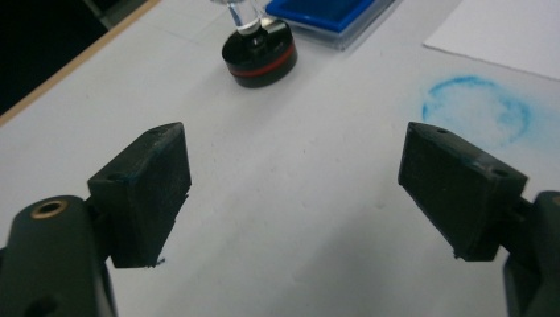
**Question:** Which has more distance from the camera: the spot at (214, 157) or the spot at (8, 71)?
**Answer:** the spot at (8, 71)

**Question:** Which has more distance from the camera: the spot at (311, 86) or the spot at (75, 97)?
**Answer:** the spot at (75, 97)

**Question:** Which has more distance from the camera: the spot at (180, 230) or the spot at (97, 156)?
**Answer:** the spot at (97, 156)

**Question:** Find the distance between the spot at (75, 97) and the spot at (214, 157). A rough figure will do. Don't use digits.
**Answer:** two hundred twenty-six millimetres

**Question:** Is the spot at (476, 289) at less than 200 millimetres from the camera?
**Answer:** yes

